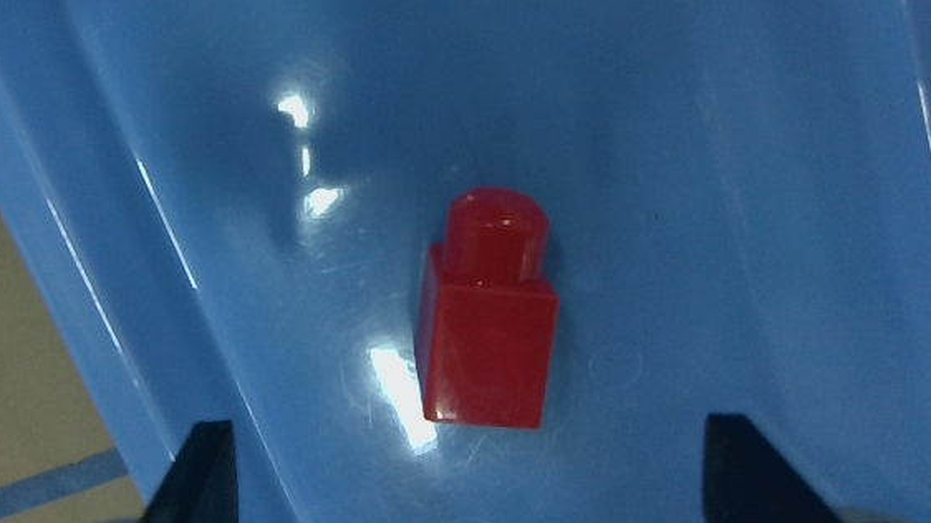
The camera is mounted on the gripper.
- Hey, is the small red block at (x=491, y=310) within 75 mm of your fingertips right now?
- yes
